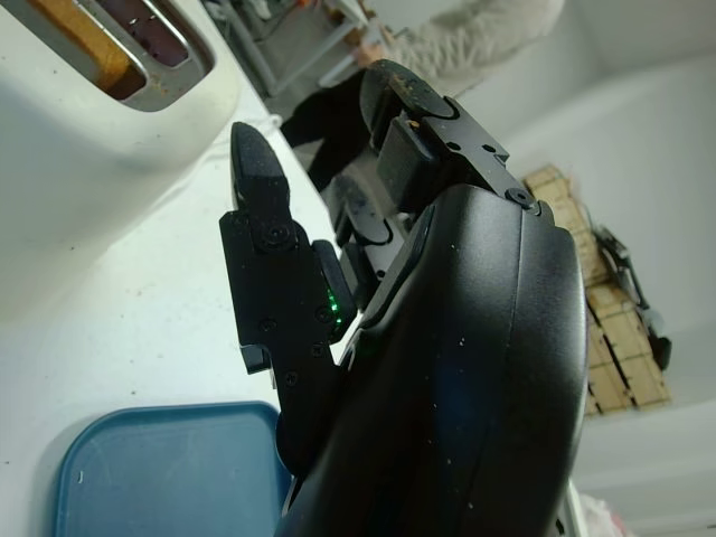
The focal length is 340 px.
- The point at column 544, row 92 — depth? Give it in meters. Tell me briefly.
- 2.80 metres or so.
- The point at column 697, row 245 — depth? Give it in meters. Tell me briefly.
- 2.47 metres or so.
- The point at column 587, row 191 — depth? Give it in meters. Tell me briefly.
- 2.74 metres or so.
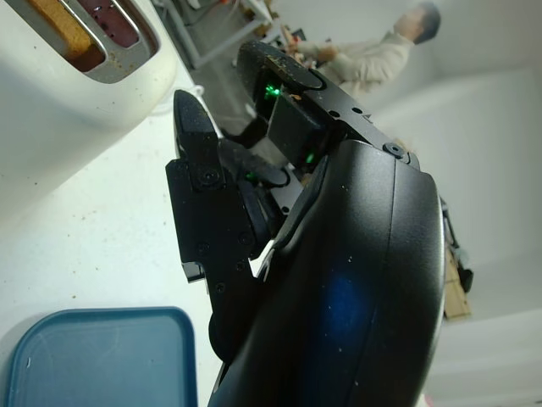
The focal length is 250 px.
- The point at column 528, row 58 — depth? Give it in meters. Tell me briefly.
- 2.41 metres or so.
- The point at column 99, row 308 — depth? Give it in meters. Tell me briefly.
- 0.23 metres or so.
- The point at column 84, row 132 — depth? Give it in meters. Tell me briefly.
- 0.11 metres or so.
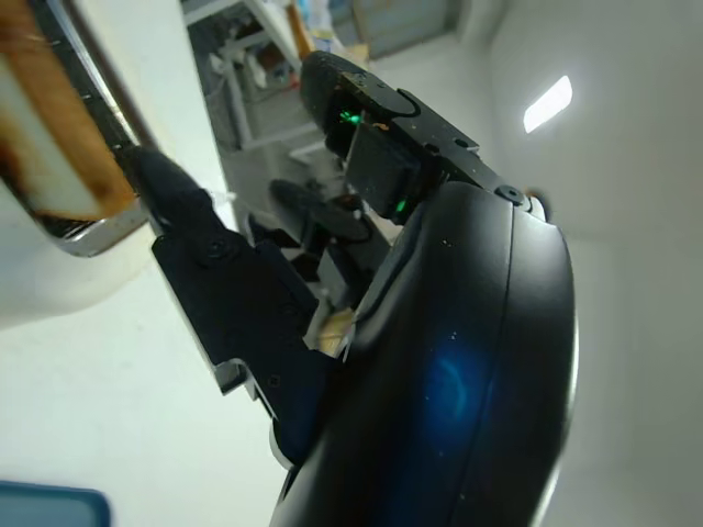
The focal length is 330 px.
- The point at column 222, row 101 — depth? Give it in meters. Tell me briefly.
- 2.37 metres or so.
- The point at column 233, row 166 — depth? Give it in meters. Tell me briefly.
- 2.35 metres or so.
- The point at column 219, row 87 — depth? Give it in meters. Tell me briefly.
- 2.36 metres or so.
